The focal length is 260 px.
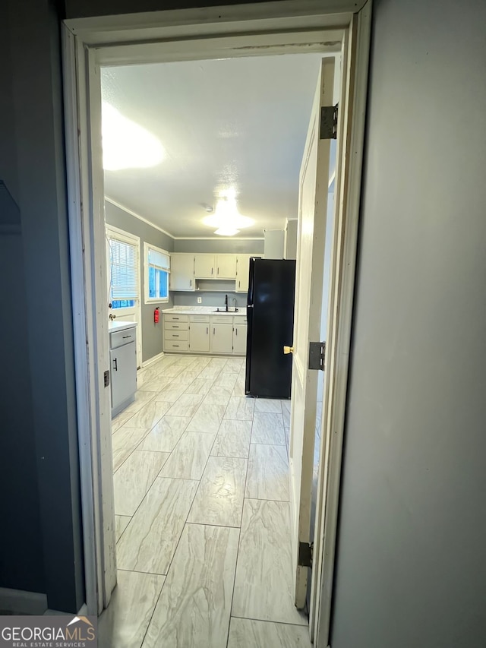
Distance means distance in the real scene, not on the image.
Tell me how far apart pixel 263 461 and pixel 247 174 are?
8.75ft

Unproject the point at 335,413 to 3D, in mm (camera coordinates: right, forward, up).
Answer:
(303, 854, -295)

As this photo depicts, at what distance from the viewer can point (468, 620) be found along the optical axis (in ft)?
1.12

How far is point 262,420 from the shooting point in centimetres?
273

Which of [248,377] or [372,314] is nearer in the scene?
[372,314]

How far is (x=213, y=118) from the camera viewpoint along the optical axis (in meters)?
1.78

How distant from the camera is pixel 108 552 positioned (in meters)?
1.08

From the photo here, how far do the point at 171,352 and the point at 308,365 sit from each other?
4.72 m

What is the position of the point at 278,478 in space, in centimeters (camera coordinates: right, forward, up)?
(25, 185, -110)

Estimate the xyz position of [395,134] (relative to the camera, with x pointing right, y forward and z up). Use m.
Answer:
(0.34, 0.58, 0.43)

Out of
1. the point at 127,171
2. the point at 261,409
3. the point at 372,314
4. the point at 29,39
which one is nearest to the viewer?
the point at 372,314

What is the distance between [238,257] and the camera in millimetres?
5473

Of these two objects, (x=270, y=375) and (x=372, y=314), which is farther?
(x=270, y=375)

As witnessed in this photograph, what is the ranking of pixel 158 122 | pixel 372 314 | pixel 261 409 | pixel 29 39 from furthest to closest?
pixel 261 409 → pixel 158 122 → pixel 29 39 → pixel 372 314

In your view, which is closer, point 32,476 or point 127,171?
point 32,476

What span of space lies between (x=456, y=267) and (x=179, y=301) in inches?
228

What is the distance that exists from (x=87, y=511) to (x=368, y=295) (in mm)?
1248

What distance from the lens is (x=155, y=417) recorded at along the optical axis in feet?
8.93

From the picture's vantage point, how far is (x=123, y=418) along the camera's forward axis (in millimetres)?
2689

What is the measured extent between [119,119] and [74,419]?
197cm

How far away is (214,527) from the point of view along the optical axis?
4.75 feet

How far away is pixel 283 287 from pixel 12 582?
287cm

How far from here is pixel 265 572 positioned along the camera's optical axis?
1.22 metres
